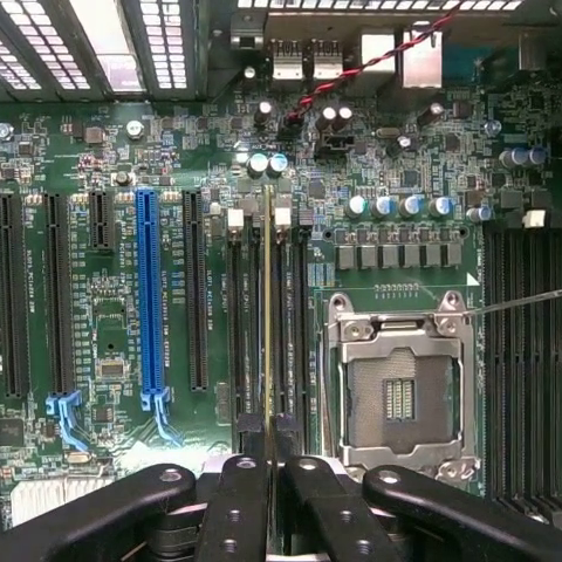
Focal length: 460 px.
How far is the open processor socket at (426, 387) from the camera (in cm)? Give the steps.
Real size: about 6.7 cm
Opposite edges: (340, 391), (474, 385)
Apparent size = sqrt((474 - 340)^2 + (391 - 385)^2) = 134 px
Depth = focal length * real size / apparent size = 460 * 6.7 / 134 = 23.0 cm
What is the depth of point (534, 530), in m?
0.081
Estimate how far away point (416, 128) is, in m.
0.219
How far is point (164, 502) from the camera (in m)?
0.092
